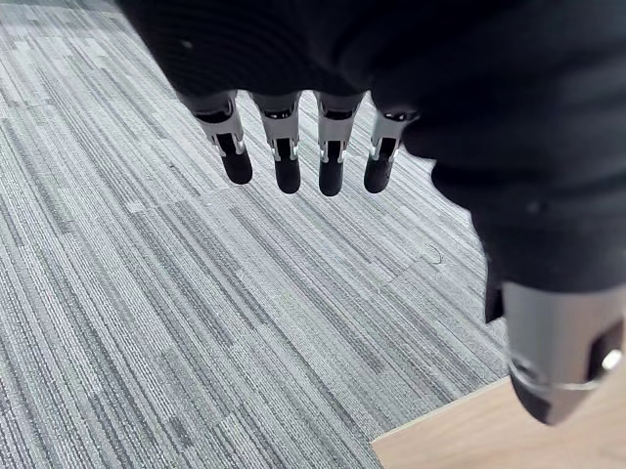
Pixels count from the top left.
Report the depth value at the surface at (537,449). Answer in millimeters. 255 mm
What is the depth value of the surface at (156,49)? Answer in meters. 0.07 m
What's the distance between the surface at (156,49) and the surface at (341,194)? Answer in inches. 38 in
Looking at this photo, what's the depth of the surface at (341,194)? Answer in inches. 40 in
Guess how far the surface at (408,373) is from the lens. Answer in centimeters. 64 cm
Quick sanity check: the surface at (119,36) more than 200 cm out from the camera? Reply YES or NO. NO
